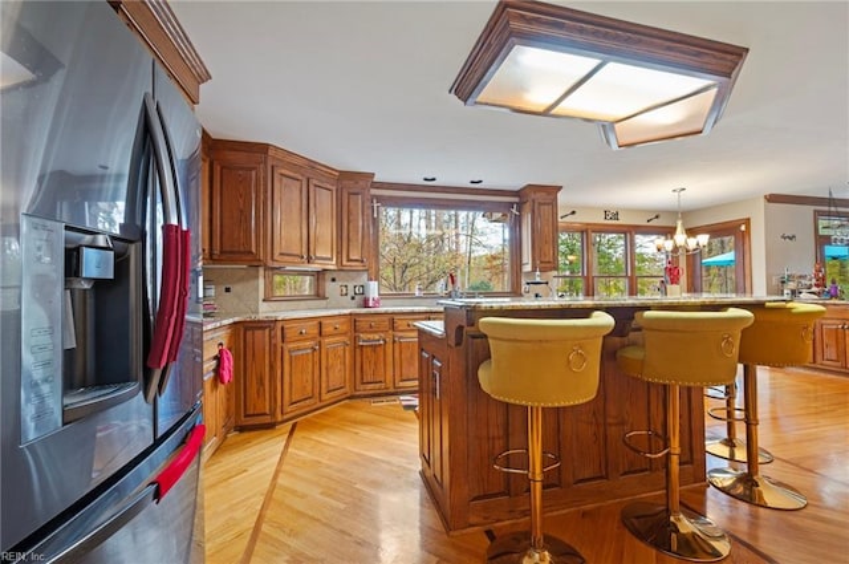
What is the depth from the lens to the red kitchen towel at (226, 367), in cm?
272.5
